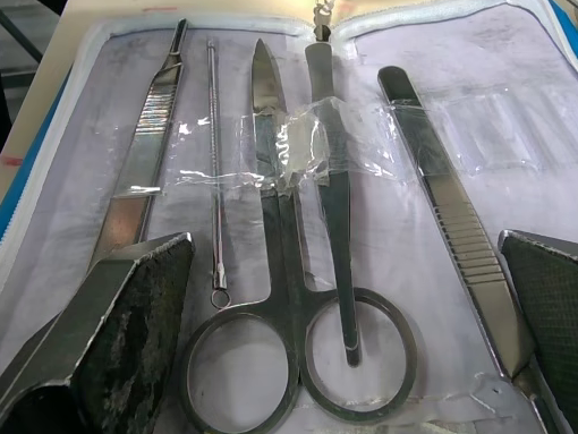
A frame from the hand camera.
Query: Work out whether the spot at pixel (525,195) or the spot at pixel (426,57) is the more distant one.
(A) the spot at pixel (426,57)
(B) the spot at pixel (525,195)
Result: (A) the spot at pixel (426,57)
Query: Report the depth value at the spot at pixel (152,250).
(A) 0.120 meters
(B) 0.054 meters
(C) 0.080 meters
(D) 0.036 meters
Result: (C) 0.080 meters
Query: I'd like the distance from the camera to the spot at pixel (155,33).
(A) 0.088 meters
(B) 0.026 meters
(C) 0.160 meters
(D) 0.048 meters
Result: (C) 0.160 meters
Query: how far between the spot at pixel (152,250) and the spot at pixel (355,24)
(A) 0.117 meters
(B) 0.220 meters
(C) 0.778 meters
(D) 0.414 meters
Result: (A) 0.117 meters
